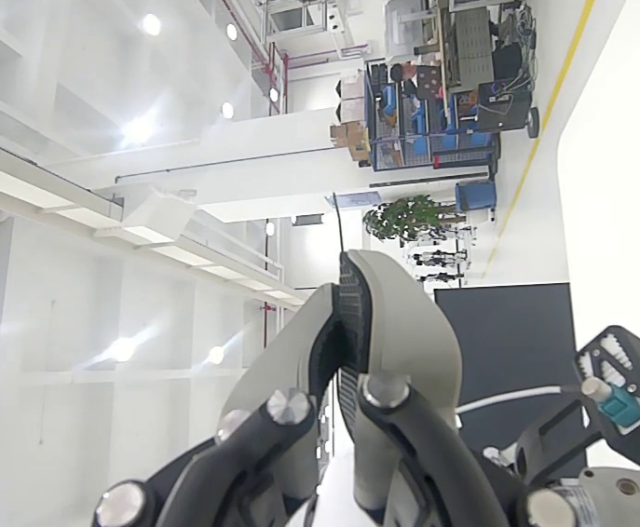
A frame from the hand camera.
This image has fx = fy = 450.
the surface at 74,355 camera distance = 3.61 meters
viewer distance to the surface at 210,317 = 5.28 meters
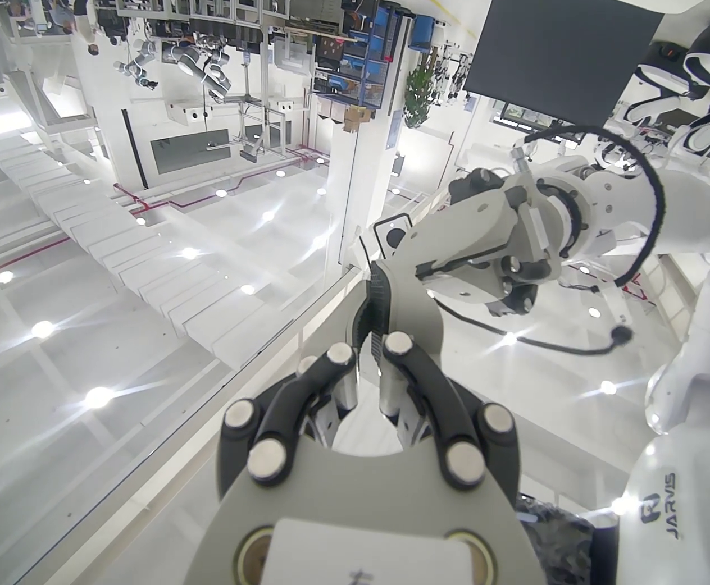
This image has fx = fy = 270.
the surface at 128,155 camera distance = 4.13 meters
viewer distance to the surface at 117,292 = 3.53 meters
